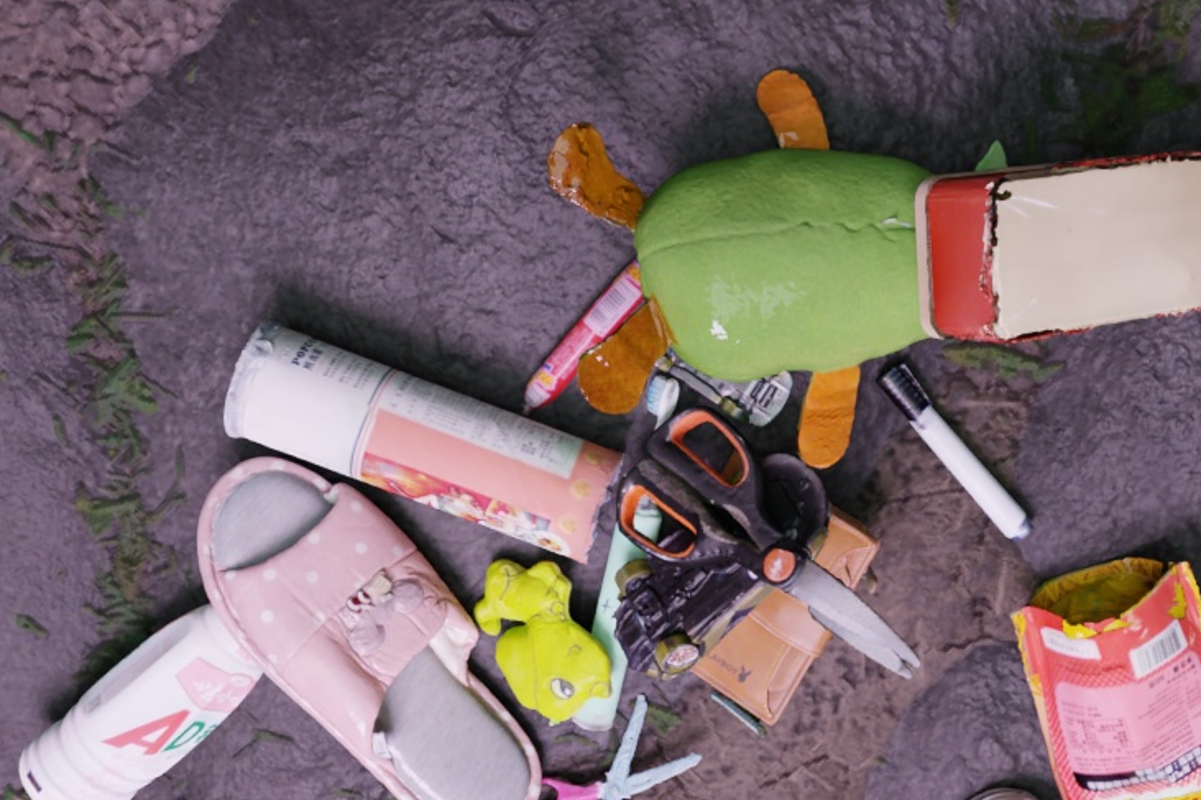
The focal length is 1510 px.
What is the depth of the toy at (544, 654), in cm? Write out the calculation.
Opposite edges: (500, 558), (590, 729)
Real span across the view ≈ 11.7 cm
Span in the image = √((590 − 500)² + (729 − 558)²) = 193 px
Distance from the camera = focal length × real span ÷ span in the image = 1510 × 11.7 ÷ 193 = 91.5 cm
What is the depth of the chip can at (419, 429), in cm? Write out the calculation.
Opposite edges: (232, 374), (601, 505)
Real span across the view ≈ 22.4 cm
Span in the image = √((601 − 232)² + (505 − 374)²) = 392 px
Distance from the camera = focal length × real span ÷ span in the image = 1510 × 22.4 ÷ 392 = 86.3 cm
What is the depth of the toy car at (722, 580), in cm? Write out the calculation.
Opposite edges: (625, 656), (814, 473)
Real span across the view ≈ 15.0 cm
Span in the image = √((814 − 625)² + (656 − 473)²) = 263 px
Distance from the camera = focal length × real span ÷ span in the image = 1510 × 15.0 ÷ 263 = 86.1 cm
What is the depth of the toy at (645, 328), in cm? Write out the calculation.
Opposite edges: (546, 164), (1003, 164)
Real span across the view ≈ 24.5 cm
Span in the image = 1003 − 546 = 457 px
Distance from the camera = focal length × real span ÷ span in the image = 1510 × 24.5 ÷ 457 = 81.0 cm
